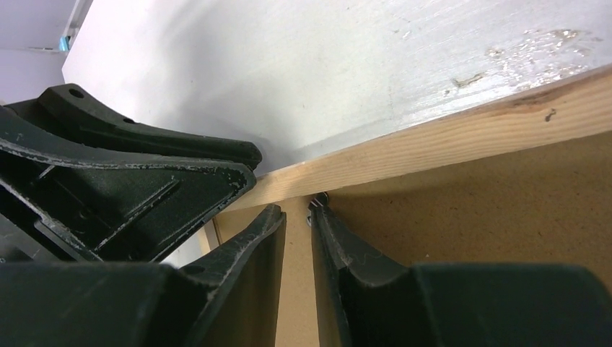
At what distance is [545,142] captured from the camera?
0.083 meters

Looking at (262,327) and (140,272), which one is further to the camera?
(262,327)

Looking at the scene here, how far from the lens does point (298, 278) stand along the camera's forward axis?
6.96 inches

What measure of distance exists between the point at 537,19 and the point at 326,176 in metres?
0.088

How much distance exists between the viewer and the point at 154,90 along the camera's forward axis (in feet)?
0.926

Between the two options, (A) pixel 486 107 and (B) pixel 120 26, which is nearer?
(A) pixel 486 107

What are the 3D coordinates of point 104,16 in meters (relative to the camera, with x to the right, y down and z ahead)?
(-0.218, -0.170, 0.338)

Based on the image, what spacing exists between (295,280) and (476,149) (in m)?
0.123

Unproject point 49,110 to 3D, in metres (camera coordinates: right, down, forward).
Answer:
(-0.138, -0.034, 0.168)

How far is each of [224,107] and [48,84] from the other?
1.604 ft

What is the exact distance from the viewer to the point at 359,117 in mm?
140

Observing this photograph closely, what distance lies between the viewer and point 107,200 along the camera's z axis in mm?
151

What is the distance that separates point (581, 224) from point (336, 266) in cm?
7.1

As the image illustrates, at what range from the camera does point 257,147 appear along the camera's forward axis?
0.182 meters

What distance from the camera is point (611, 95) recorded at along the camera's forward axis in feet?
0.240

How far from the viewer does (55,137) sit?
0.141 meters

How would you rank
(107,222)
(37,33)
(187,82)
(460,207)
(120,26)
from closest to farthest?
1. (460,207)
2. (107,222)
3. (187,82)
4. (120,26)
5. (37,33)

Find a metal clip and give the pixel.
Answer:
(316, 204)
